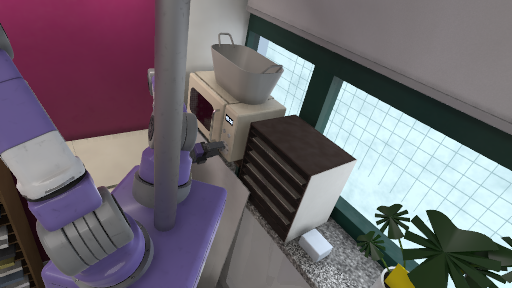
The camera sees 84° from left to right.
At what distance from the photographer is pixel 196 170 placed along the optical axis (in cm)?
157.3

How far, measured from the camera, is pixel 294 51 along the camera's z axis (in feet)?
4.132

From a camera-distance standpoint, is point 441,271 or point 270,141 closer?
point 441,271

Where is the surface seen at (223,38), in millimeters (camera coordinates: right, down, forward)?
(-166, -539, 1447)

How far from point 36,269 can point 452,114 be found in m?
1.758

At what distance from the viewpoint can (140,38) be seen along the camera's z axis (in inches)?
47.75

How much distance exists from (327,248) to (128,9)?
1209 mm

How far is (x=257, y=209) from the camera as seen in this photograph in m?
1.209

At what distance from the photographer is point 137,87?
1.324 metres

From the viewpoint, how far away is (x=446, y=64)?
770 millimetres

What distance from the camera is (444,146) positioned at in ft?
26.278

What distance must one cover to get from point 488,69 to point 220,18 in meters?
1.095

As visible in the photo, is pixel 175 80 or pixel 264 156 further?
pixel 264 156

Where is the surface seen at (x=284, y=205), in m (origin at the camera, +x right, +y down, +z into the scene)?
(0.107, 0.232, 1.066)

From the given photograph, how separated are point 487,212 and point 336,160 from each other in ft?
29.237

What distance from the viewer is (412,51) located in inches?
32.78

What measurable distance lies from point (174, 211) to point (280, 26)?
0.927 m

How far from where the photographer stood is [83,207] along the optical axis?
1.400 feet

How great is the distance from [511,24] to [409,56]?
232 mm

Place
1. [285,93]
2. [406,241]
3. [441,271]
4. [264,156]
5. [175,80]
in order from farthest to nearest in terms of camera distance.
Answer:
[285,93] > [406,241] > [264,156] > [441,271] > [175,80]

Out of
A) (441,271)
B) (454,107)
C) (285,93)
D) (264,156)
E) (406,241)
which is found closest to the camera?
(441,271)

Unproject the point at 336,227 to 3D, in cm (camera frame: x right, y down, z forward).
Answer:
(34.8, 36.1, 122.4)
